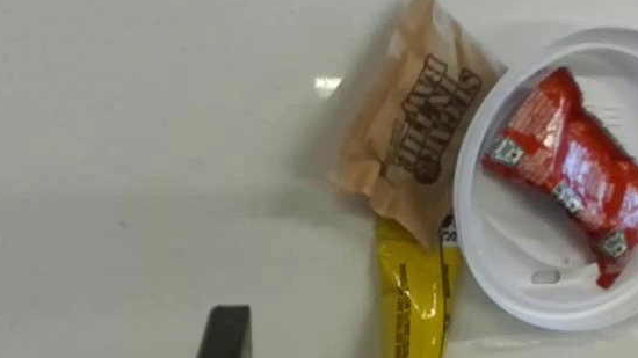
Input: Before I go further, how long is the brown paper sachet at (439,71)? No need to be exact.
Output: 2 inches
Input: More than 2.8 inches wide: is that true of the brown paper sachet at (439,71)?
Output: no
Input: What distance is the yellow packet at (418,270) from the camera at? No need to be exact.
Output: 10 inches
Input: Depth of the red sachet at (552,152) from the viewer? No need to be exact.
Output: 10 inches
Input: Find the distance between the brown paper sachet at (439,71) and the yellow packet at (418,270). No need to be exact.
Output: 2 inches
